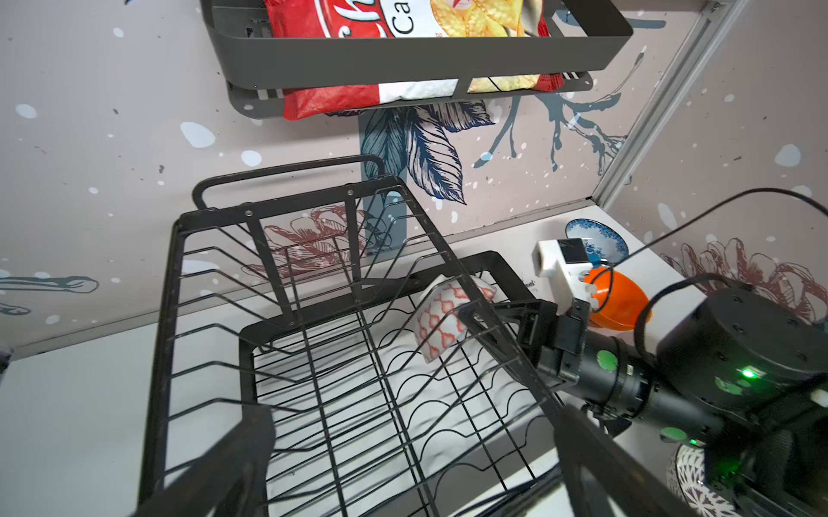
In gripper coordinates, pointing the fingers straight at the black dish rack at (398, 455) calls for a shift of 16 mm left and 265 mm down.
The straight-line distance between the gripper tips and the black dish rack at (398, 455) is 300 mm.
